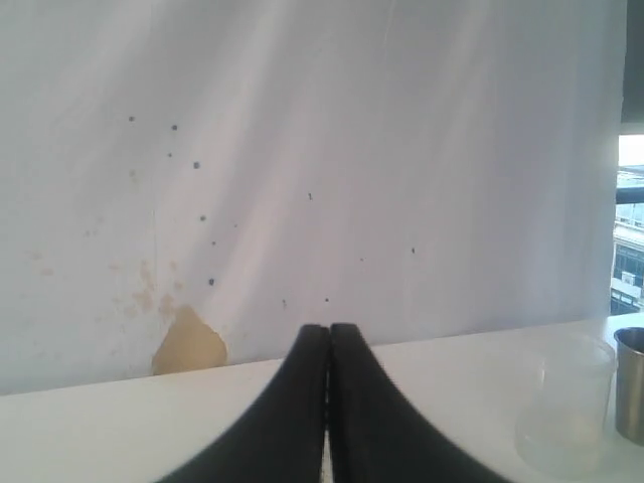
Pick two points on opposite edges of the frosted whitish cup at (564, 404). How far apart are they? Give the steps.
Physical size ≈ 7.7 cm
Edges: (534, 399), (606, 413)
Size in the image = √((606 - 534)² + (413 - 399)²) = 73 px
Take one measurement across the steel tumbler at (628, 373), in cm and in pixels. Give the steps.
Physical size ≈ 13.3 cm
Edges: (628, 327), (628, 439)
Size in the image = 439 - 327 = 112 px
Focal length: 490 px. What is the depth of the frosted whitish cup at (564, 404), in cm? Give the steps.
Depth = focal length × physical size / size in the image = 490 × 7.7 / 73 = 51.7 cm
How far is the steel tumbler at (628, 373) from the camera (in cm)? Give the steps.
Depth = focal length × physical size / size in the image = 490 × 13.3 / 112 = 58.2 cm
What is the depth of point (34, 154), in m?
0.700
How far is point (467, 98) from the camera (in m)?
0.845
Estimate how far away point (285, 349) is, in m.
0.833
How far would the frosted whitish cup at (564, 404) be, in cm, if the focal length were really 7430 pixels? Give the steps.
Depth = focal length × physical size / size in the image = 7430 × 7.7 / 73 = 783.7 cm
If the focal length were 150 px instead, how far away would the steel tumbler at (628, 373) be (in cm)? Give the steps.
Depth = focal length × physical size / size in the image = 150 × 13.3 / 112 = 17.8 cm
